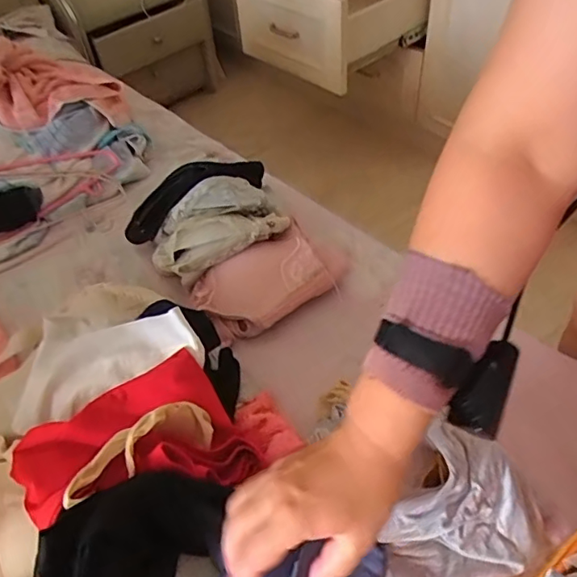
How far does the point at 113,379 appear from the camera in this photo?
0.513 metres

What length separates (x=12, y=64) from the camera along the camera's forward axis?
862 millimetres

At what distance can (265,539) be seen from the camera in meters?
0.356

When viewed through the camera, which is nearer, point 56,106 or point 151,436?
point 151,436

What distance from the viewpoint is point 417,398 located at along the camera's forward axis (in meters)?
0.353

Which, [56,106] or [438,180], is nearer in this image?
[438,180]

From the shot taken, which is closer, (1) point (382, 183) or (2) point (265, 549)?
(2) point (265, 549)

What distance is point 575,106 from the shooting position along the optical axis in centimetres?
30.8

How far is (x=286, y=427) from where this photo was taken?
533 mm

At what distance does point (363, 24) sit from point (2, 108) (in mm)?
837

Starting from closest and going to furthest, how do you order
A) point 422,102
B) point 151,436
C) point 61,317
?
point 151,436, point 61,317, point 422,102

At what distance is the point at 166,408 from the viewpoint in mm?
459

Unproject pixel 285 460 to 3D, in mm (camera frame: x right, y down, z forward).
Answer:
(-3, 123, 388)

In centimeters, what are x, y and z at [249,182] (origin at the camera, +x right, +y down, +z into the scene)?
(-5.4, -14.5, 73.1)

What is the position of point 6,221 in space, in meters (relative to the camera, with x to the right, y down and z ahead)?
(-0.429, -0.102, 0.796)

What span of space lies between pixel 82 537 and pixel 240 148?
4.692ft

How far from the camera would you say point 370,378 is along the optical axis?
374 mm

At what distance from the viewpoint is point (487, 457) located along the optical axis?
47.9 centimetres

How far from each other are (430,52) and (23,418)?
1.328m

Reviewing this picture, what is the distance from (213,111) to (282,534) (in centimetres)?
148.5

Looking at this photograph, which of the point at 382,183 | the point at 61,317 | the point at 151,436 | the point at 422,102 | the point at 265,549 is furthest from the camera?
the point at 382,183

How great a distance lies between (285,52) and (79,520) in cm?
118.3

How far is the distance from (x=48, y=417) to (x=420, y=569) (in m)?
0.360
